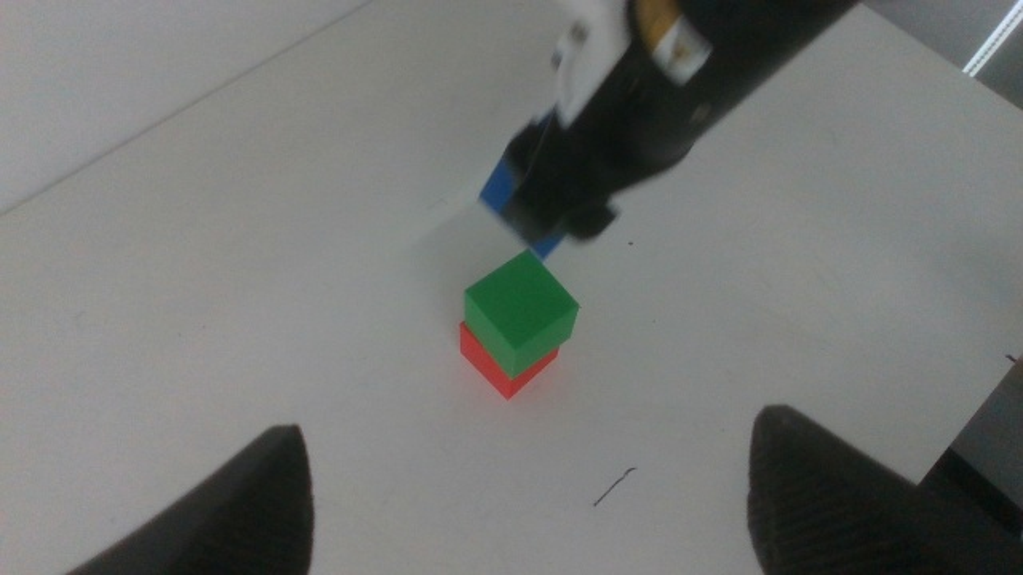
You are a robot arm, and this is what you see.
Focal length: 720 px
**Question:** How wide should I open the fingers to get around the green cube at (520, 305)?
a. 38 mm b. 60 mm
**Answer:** b

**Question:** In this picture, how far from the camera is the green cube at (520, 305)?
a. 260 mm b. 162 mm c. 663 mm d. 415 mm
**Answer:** d

